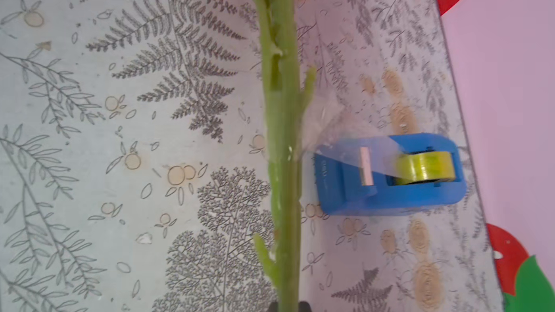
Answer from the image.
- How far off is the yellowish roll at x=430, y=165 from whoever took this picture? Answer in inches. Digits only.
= 7.6
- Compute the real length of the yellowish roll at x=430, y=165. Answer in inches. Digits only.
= 1.6
